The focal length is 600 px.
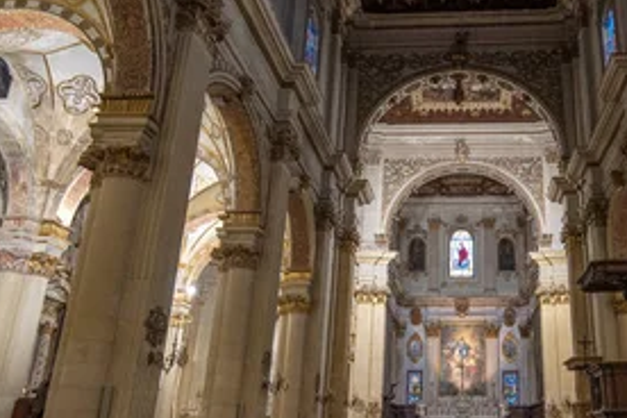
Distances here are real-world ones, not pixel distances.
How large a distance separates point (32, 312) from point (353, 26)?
11037 millimetres

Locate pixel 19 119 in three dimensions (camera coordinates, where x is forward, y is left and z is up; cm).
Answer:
(1439, 600, 185)

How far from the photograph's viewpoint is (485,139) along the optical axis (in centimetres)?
2330

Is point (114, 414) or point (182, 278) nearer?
point (114, 414)

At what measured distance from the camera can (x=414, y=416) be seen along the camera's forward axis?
97.5 ft

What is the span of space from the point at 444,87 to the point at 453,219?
12.2 metres

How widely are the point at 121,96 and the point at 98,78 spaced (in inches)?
265

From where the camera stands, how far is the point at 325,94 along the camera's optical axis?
15855mm

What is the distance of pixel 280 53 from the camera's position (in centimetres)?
1187

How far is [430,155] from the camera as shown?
2400cm

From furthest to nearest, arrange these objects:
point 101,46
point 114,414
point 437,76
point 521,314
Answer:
point 521,314 → point 437,76 → point 101,46 → point 114,414

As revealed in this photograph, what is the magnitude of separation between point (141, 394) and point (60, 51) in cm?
899

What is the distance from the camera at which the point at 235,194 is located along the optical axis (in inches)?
454

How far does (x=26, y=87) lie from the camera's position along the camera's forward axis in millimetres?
14227

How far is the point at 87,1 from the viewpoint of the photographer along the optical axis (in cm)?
1075

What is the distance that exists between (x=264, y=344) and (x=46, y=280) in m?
6.33

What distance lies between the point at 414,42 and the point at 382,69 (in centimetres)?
124

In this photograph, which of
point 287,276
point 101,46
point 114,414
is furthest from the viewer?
point 287,276

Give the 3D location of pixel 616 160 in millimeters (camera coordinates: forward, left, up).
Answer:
(11643, -6314, 1031)

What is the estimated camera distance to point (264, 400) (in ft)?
35.6

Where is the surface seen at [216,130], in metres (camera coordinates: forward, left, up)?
(12.89, 1.80, 1.55)

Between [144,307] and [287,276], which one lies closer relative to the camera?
[144,307]

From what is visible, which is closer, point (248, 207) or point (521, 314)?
point (248, 207)
